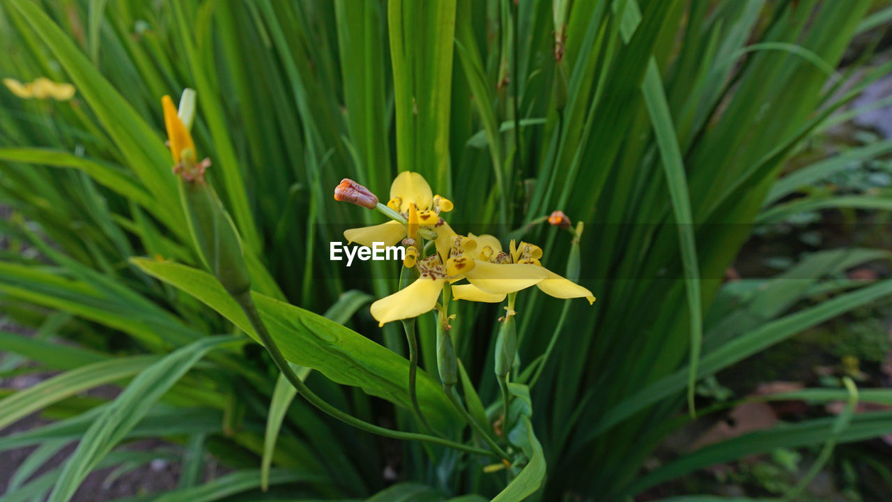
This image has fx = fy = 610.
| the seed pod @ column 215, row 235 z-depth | 151 millimetres |
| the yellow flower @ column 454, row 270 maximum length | 60 millimetres |
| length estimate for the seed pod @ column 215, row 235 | 32 millimetres |
